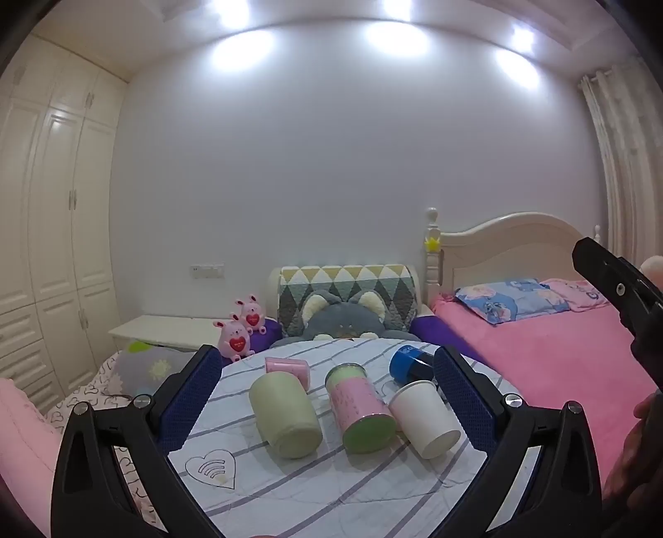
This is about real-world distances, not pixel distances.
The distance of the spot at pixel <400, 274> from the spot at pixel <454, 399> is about 1.203 m.
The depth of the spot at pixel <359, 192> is 1.298 m.
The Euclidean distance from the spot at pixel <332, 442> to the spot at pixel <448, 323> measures 0.939 m.
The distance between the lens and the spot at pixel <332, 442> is 0.276 m.
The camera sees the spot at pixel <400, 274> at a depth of 1.243 m.
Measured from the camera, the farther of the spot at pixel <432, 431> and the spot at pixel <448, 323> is the spot at pixel <448, 323>.
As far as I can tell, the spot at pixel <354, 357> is 0.512 m from the camera.
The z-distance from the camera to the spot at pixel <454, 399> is 0.085 m.
